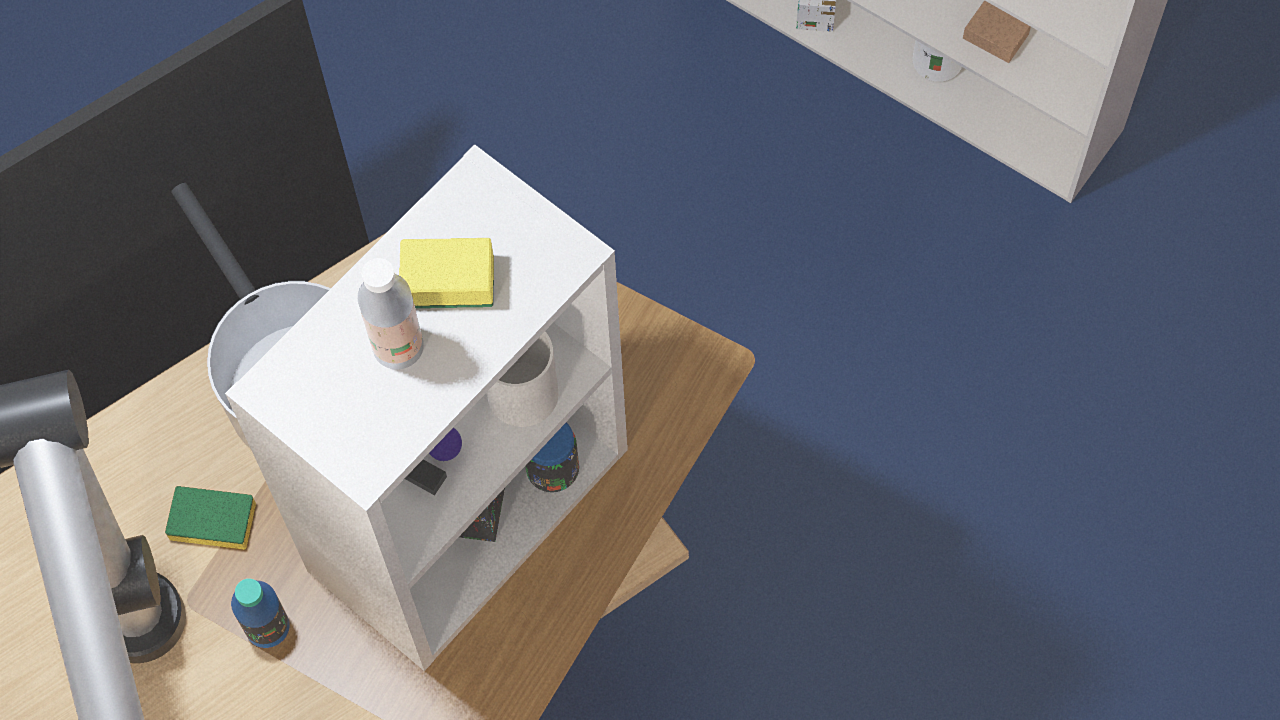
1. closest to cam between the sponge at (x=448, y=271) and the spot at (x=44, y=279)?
sponge at (x=448, y=271)
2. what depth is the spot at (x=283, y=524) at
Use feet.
9.2
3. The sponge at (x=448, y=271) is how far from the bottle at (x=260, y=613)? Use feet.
1.9
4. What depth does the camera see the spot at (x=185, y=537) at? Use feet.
9.2
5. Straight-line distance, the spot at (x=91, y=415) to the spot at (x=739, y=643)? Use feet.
3.4
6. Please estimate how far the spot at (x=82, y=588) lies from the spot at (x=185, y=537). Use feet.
1.5
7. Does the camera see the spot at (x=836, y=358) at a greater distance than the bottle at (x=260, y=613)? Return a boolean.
true
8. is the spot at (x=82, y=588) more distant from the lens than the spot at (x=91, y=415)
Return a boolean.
false
